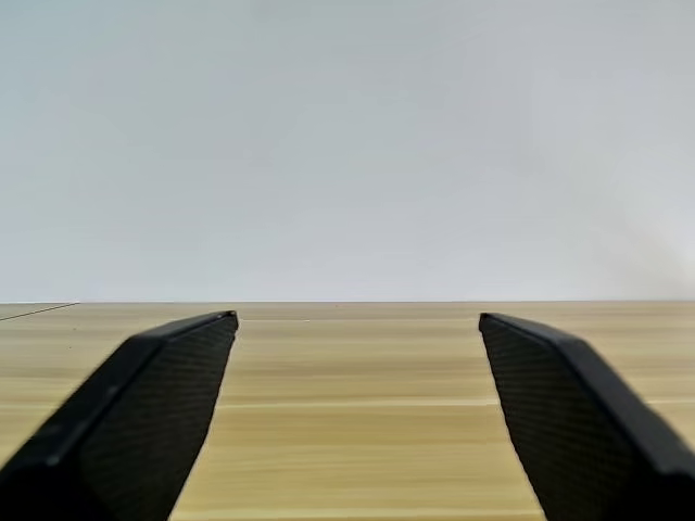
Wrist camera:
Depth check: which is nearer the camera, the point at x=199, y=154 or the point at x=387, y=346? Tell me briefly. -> It's the point at x=387, y=346.
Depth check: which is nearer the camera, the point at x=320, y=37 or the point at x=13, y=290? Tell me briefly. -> It's the point at x=320, y=37.
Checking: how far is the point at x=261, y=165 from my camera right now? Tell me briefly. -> It's 0.567 m away.
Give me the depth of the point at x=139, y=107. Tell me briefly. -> 0.549 m from the camera.
